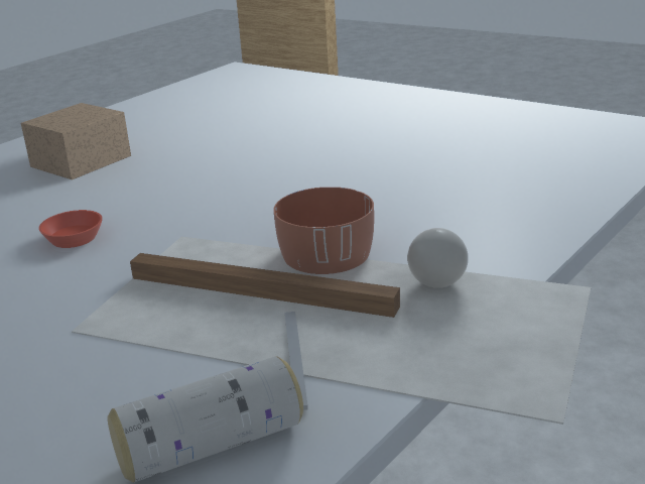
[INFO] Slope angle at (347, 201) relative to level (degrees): 88 deg
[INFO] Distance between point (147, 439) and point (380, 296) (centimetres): 27.2 cm
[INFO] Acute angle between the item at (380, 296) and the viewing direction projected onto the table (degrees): 68 deg
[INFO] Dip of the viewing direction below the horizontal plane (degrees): 26 deg
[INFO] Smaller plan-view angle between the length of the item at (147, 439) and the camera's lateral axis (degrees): 27 deg
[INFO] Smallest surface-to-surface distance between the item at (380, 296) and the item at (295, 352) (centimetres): 2.1 cm
